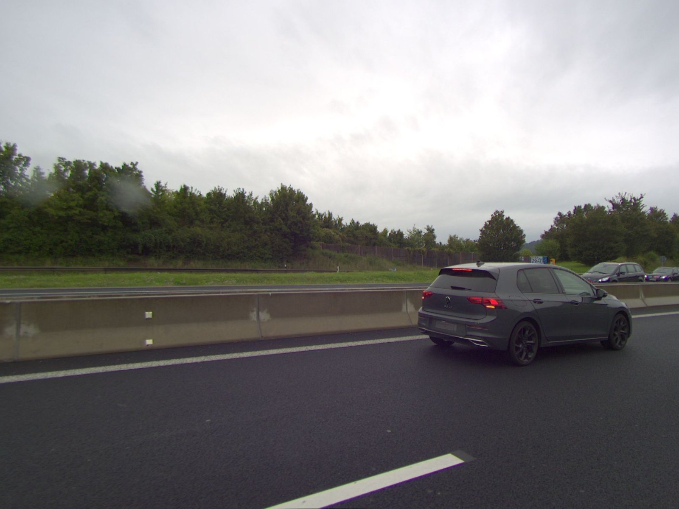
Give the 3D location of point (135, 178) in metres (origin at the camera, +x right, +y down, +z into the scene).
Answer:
(-22.62, -8.13, 45.98)

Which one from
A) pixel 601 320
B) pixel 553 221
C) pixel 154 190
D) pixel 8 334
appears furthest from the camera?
pixel 553 221

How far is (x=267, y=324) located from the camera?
758 cm

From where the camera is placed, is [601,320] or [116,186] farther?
[116,186]

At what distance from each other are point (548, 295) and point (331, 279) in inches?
839

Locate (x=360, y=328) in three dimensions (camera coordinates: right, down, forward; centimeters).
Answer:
(43, 142, 841)

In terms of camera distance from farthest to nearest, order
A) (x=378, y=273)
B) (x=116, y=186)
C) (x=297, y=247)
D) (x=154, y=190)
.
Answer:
(x=297, y=247)
(x=154, y=190)
(x=116, y=186)
(x=378, y=273)

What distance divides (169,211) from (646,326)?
4920cm

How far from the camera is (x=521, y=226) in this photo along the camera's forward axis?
56.2 metres

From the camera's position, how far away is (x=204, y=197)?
53.6 m

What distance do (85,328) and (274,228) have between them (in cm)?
5053

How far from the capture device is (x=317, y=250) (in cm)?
6301

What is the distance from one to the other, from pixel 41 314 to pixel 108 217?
40907mm

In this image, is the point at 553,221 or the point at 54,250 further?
the point at 553,221

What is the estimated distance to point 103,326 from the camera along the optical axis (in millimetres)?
6260

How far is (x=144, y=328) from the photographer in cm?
658

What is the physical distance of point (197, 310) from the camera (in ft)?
23.1

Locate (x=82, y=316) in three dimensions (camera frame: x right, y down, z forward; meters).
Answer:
(-3.85, 0.90, 6.20)

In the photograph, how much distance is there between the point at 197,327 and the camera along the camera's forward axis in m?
6.97

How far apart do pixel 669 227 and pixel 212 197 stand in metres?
69.5

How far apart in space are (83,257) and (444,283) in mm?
43338

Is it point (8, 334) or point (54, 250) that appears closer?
point (8, 334)

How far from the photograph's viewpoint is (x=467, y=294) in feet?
18.6
